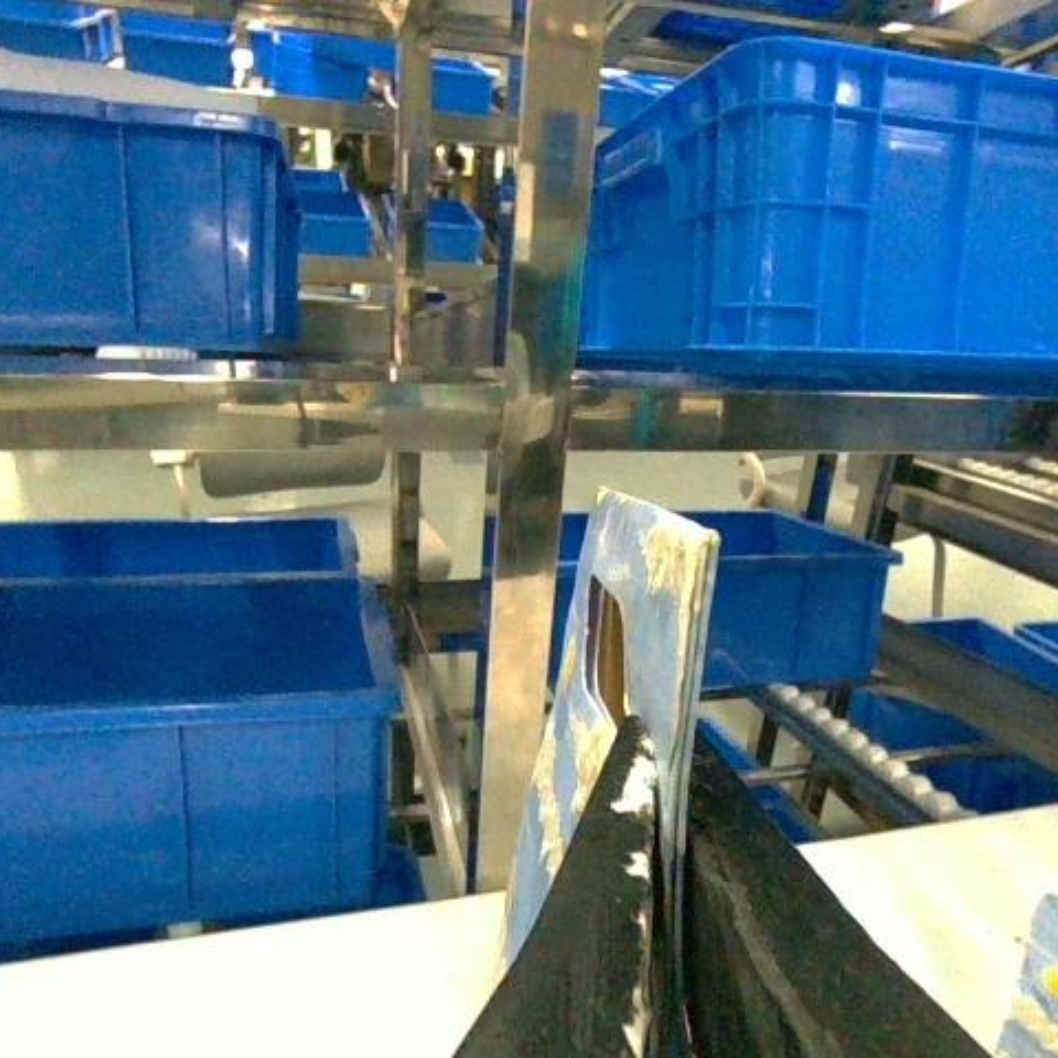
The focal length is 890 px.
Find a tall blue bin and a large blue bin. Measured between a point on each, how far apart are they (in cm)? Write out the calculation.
Tall blue bin: pixel (937, 214), depth ≈ 52.0 cm
Large blue bin: pixel (20, 219), depth ≈ 63.4 cm
Gap across the image ≈ 61.2 cm
Depth gap = 63.4 - 52.0 = 11.4 cm
Distance = √(gap across the image² + depth gap²) = √(61.2² + 11.4²) = 62.3 cm
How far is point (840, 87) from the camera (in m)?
0.49
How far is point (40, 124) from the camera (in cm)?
62.0
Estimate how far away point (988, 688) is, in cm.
110.0
